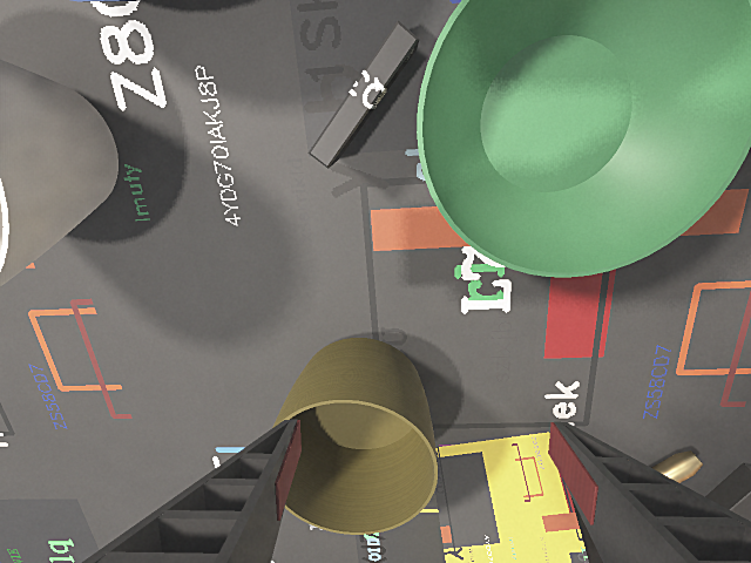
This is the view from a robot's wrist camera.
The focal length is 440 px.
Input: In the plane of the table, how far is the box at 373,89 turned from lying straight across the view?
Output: 53°.
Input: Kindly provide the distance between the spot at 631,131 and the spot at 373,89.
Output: 102 mm.
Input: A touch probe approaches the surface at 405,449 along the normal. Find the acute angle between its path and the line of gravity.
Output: 83°.
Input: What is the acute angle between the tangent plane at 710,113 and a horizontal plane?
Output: 54°.
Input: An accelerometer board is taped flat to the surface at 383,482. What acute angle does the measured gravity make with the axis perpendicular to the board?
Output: 86°.
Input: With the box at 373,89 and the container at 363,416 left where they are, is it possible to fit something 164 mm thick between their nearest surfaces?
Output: No.
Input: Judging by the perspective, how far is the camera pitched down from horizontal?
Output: 68°.
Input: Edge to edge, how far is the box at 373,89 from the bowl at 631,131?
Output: 8 mm.
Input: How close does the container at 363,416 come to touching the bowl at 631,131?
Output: 66 mm.
